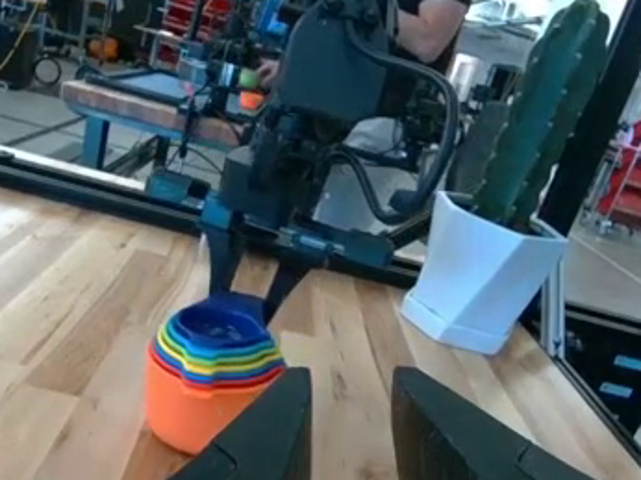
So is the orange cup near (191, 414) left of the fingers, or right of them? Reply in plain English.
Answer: The orange cup near (191, 414) lies to the gripper's left.
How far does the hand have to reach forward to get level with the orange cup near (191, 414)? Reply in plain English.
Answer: Only counting the approach direction, the orange cup near (191, 414) is forward of the fingertip plane by 204 millimetres.
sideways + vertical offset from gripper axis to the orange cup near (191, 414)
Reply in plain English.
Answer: Aligning the claw with the orange cup near (191, 414) in the gripper frame takes 76 millimetres left and 128 millimetres down.
